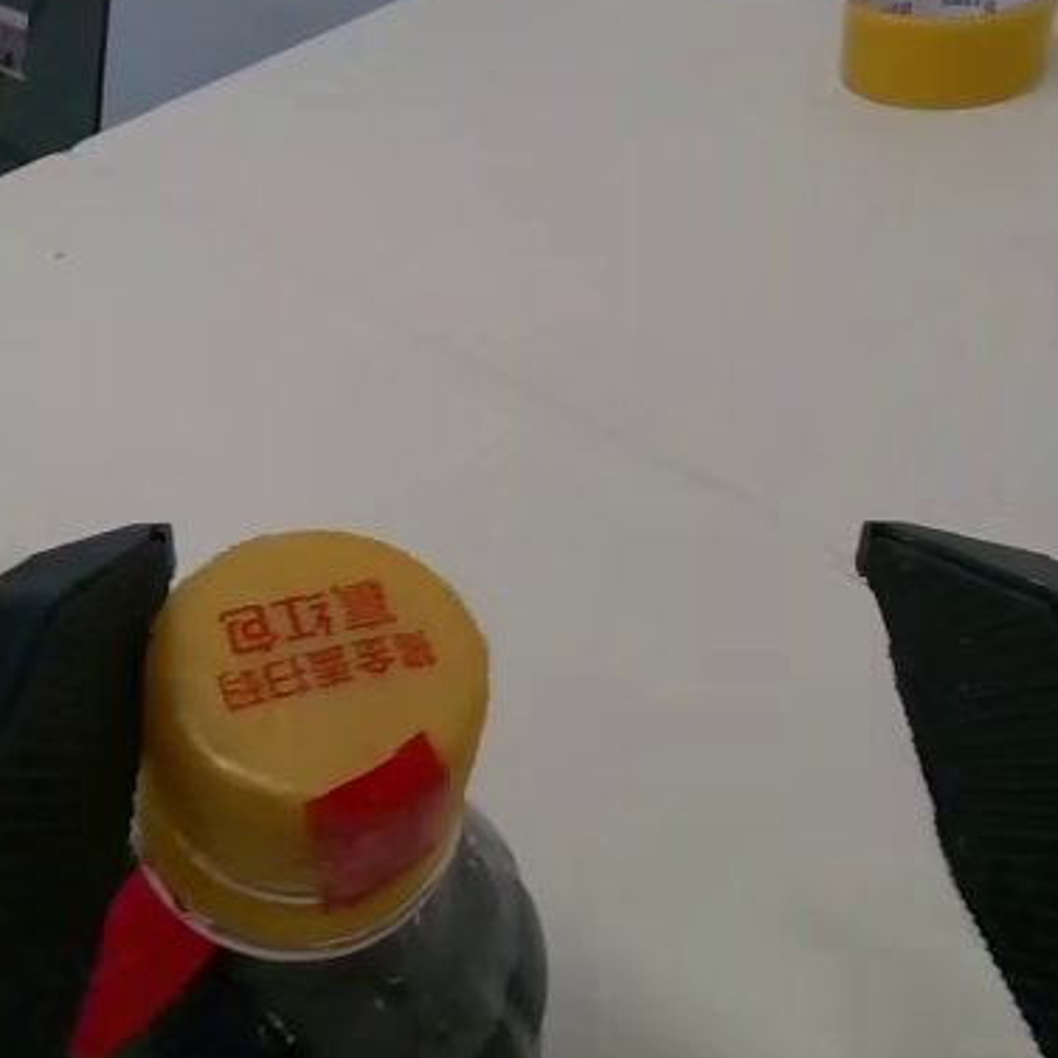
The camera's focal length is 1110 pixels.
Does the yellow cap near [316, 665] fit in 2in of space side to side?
Yes.
